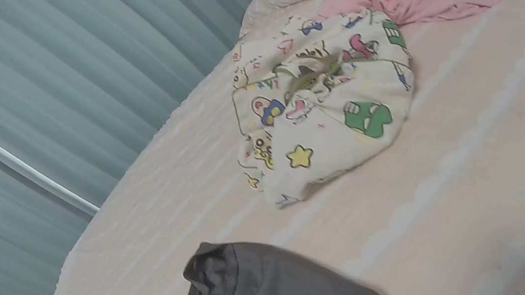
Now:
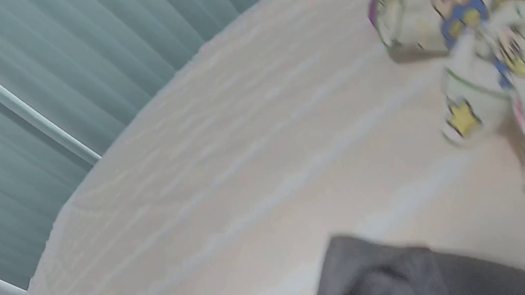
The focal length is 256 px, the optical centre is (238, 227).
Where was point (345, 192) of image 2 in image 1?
[214, 223]
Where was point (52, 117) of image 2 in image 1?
[54, 177]
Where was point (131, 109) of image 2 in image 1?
[123, 166]
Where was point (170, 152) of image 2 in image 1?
[146, 206]
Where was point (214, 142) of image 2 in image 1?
[169, 198]
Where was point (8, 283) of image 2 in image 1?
out of view
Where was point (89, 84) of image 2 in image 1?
[84, 147]
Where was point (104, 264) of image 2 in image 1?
[105, 286]
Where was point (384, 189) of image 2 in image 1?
[227, 219]
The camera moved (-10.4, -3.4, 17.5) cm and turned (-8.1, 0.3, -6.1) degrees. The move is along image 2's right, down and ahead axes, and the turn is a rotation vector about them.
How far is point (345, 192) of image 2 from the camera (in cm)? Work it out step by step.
In image 1: (214, 223)
Lens distortion: small
With the camera's turn undone = (214, 223) rotated by (8.1, -0.3, 6.1) degrees = (215, 184)
Shift in x = 215 - 345 = -130 px
Pixels from centre = 215 - 238 = -23 px
Depth = (focal length * move right - pixels from centre * move ahead) / shift = (256 * (-10.4) - (-23) * 17.5) / (-130) = (-2662.4 - (-402.5)) / (-130) = -2259.9 / (-130) = 17.4 cm
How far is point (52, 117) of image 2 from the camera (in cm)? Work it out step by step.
In image 1: (54, 177)
Lens distortion: too large to triangulate
Estimated depth ≈ 109.5 cm
